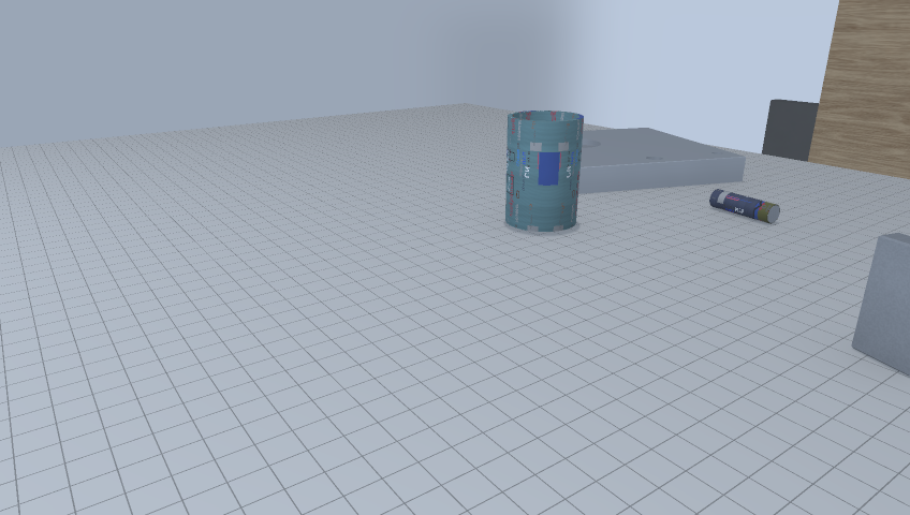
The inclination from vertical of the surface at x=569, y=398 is 90°.
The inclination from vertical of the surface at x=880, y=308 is 0°.
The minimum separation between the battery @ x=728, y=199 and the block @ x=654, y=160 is 2.4 inches.
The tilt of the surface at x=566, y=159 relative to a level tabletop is 90°.
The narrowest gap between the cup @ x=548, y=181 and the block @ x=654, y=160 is 2.2 inches.
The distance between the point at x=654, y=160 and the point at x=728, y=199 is 3.5 inches.
